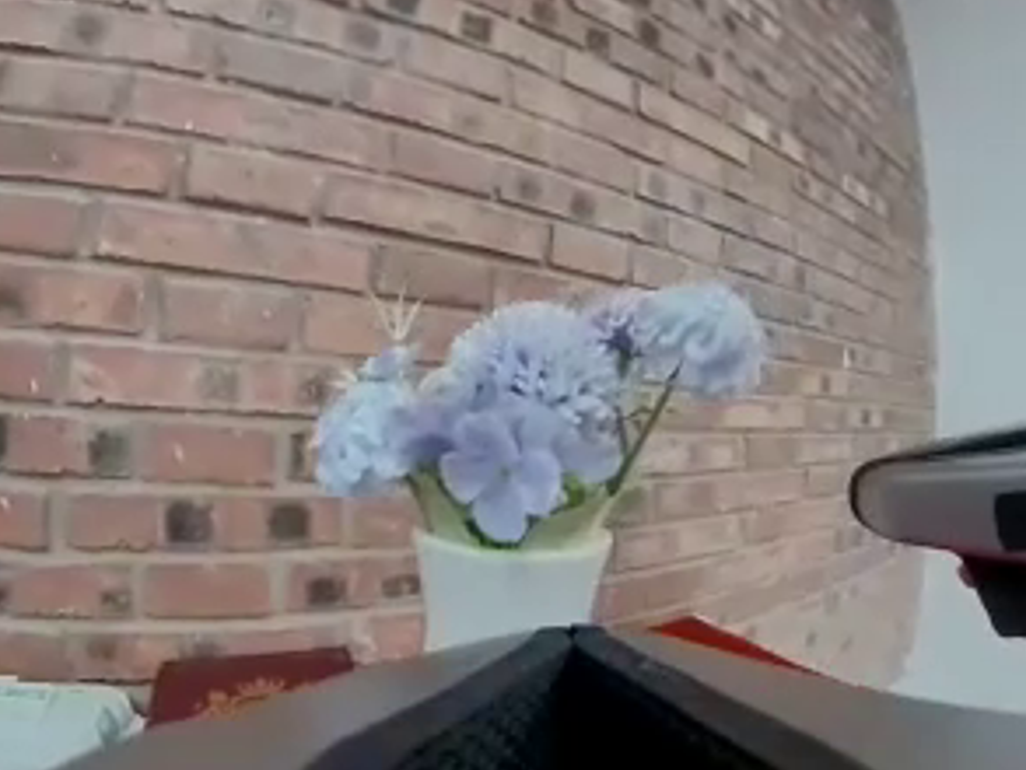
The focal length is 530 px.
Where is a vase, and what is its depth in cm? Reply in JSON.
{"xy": [484, 593], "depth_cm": 17.4}
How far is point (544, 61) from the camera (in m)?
0.568
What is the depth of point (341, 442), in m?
0.165
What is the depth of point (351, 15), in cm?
44.6
